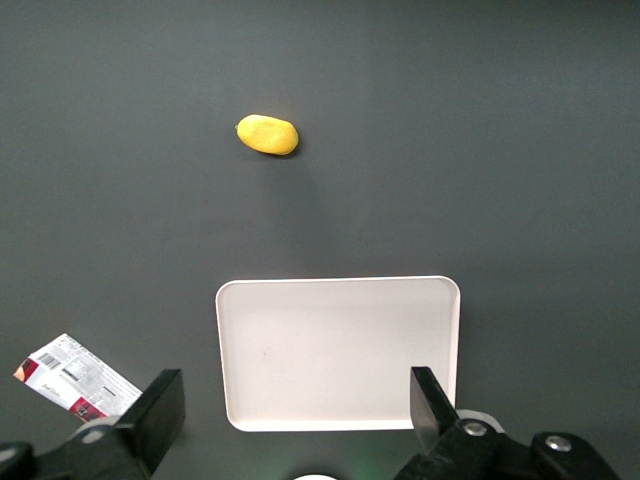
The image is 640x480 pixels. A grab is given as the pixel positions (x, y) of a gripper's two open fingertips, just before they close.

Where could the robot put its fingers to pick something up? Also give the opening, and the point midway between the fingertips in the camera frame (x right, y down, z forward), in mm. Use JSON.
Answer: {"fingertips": [[264, 159], [273, 111]], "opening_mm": 68, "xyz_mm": [-77, -156, 552]}

